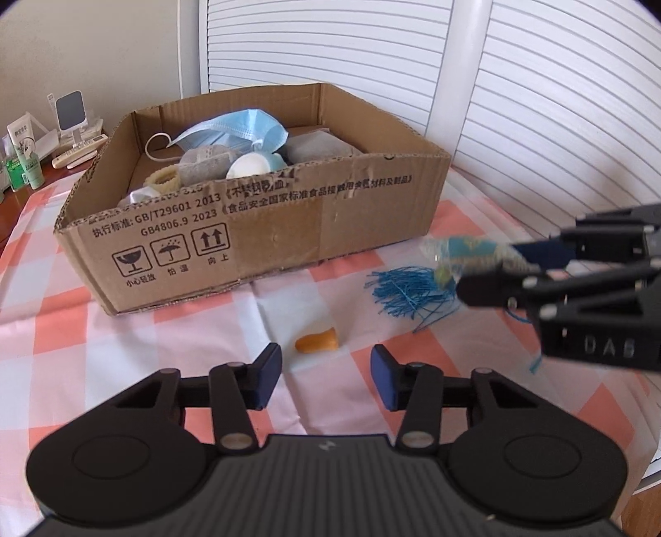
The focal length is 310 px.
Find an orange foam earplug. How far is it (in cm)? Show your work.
Position in the image: (317, 343)
Edge pixels: (296, 350), (337, 337)
Span in the image = sqrt((337 - 296)^2 + (350 - 337)^2) = 43 px
Real span ≈ 2.6 cm
Distance from the camera = focal length * real span / span in the image = 310 * 2.6 / 43 = 18.7 cm
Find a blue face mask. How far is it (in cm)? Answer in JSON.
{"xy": [244, 128], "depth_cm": 27.6}
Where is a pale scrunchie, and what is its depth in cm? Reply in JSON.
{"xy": [163, 180], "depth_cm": 23.8}
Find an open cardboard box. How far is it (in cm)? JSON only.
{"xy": [256, 231], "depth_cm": 17.3}
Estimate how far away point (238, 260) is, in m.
0.183
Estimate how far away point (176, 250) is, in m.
0.157
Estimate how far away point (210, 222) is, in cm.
15.5
